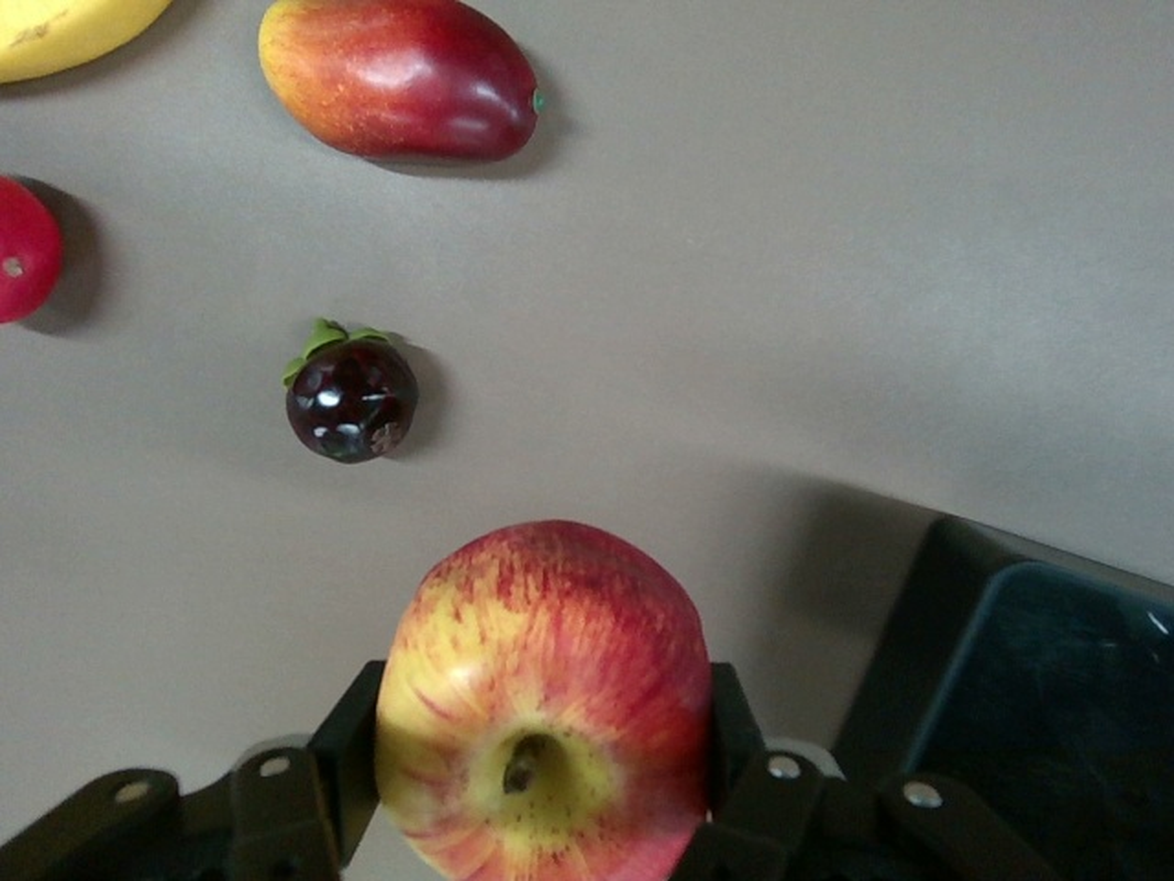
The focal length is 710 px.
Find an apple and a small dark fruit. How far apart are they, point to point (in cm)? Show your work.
Apple: pixel (547, 705), depth ≈ 12.7 cm
Small dark fruit: pixel (351, 397), depth ≈ 32.3 cm
Difference in the image plane ≈ 12.3 cm
Depth difference = 32.3 - 12.7 = 19.6 cm
Distance = sqrt(difference in the image plane^2 + depth difference^2) = sqrt(12.3^2 + 19.6^2) = 23.1 cm
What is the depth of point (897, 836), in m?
0.10
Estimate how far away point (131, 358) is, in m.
0.38
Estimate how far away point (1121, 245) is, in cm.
32.8
